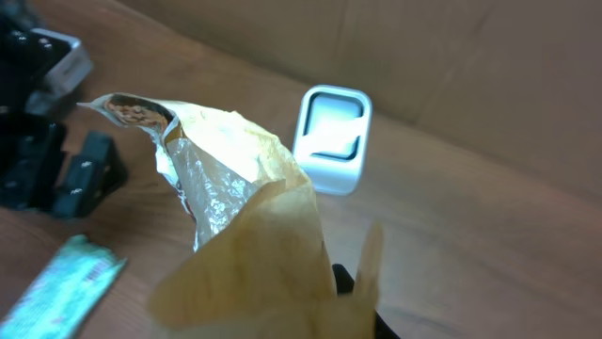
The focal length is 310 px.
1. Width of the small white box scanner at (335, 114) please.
8.9 cm
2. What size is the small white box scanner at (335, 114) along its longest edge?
14.1 cm
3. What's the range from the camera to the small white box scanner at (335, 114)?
38.5 cm
